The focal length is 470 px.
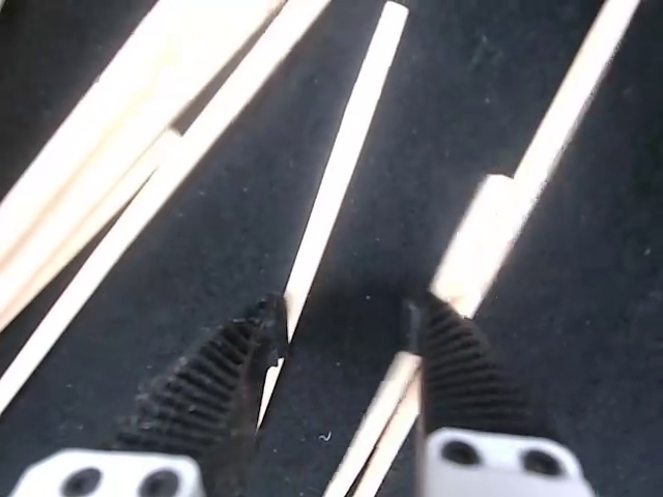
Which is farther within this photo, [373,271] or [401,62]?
[373,271]

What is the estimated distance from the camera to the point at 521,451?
0.08m

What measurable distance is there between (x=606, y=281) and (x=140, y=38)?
0.12 m

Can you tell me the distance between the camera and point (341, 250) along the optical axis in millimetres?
118

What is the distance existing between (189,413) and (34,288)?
0.218ft

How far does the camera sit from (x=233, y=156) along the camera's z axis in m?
0.11

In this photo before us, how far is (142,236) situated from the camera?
4.56 inches

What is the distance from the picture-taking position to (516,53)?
9.7cm

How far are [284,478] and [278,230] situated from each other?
0.09 metres

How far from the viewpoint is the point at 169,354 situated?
132 mm

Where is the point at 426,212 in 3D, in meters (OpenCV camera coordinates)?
(0.020, -0.009, 0.113)

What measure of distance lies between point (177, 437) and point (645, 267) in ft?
0.38

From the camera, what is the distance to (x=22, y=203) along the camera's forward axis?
0.11 metres

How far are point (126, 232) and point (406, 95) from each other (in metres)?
0.07

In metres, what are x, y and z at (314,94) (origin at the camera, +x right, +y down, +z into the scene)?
(-0.006, -0.033, 0.100)

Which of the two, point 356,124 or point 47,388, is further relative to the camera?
point 47,388

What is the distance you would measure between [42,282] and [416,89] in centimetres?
10.5

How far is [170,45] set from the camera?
0.10 meters

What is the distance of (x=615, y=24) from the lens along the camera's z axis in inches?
3.73

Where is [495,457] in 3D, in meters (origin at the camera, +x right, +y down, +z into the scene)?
(0.024, 0.033, 0.074)
